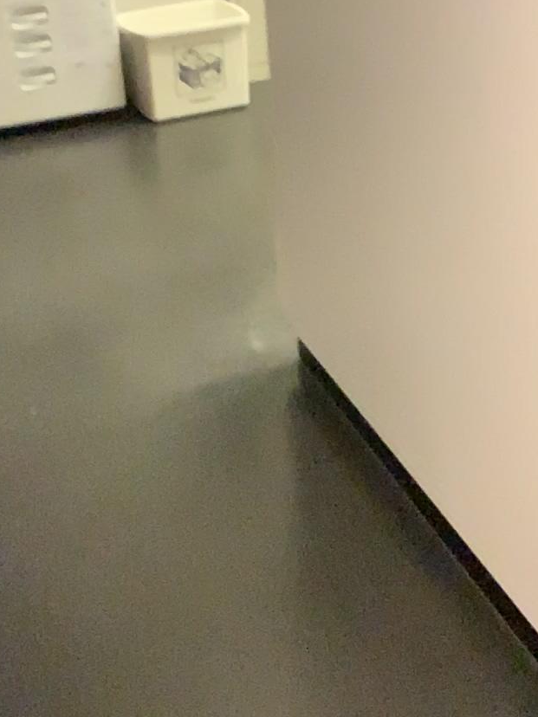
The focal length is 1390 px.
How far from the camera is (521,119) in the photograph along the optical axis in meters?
1.75

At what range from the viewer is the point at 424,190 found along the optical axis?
2.11m

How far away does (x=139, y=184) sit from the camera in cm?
410

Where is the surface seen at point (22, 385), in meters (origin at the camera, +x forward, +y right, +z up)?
(3.03, -0.53, -0.06)

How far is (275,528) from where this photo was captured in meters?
2.50

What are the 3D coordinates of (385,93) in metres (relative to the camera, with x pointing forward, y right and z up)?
(2.17, 0.19, 0.42)

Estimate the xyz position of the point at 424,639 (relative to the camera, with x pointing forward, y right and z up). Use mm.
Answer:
(2210, 239, -426)

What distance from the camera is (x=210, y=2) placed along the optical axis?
4.69 metres

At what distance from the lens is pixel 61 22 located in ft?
14.5

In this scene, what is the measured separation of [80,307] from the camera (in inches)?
132

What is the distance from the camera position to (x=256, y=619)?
228 centimetres

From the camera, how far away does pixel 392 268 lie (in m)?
2.31
